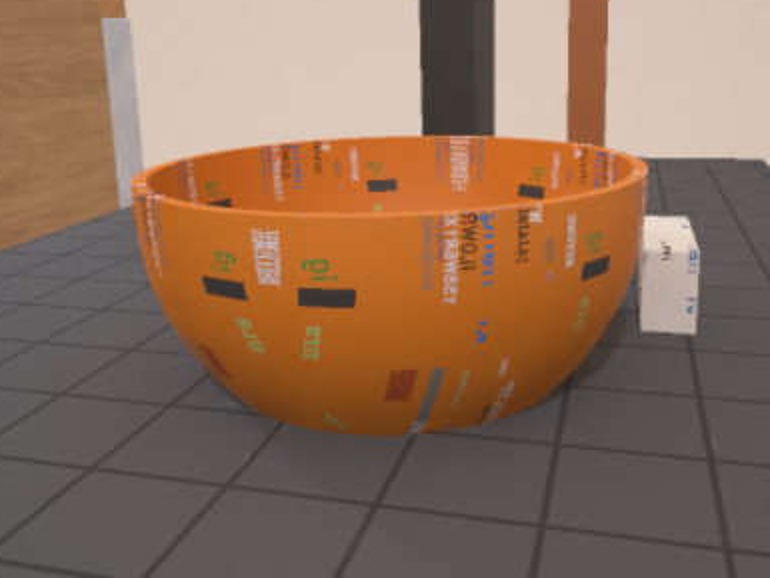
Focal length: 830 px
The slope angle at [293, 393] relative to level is 59°.
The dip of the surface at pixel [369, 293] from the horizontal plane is 83°.
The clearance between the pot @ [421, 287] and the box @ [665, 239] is 1.7 centimeters.
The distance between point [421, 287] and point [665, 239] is 16.7 centimeters.
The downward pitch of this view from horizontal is 17°.
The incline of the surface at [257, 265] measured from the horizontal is 85°.
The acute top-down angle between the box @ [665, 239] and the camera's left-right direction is 74°.
